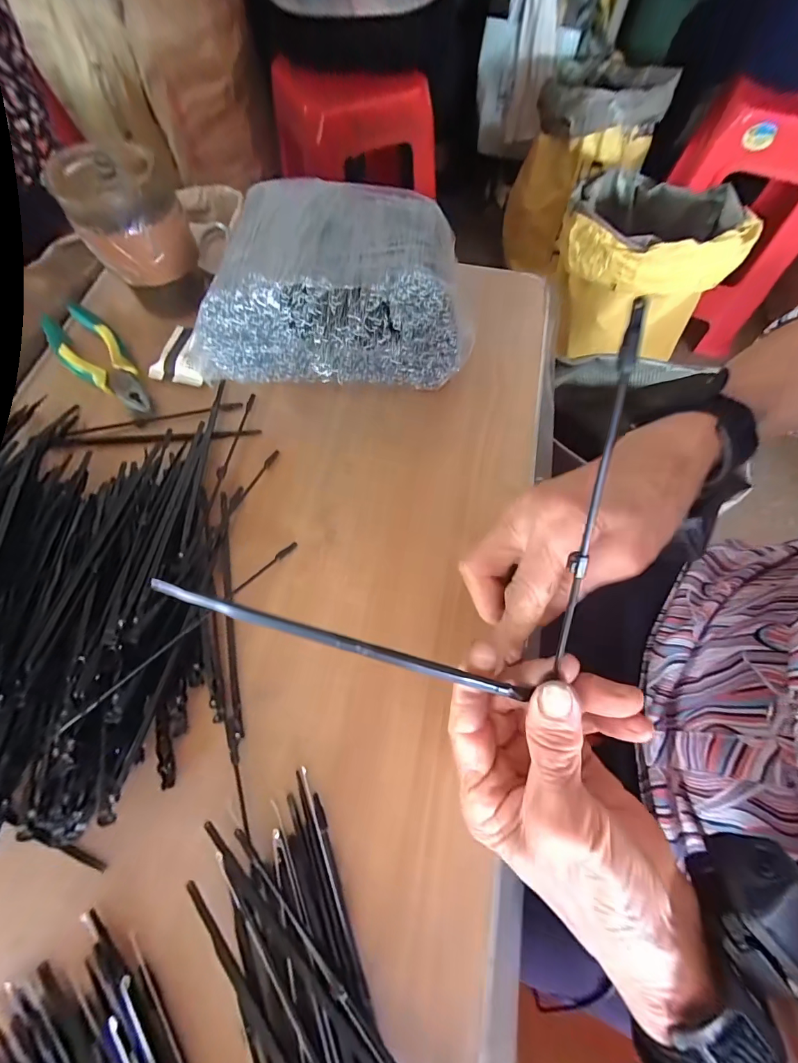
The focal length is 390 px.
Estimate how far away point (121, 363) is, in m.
0.35
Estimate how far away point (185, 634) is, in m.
0.26
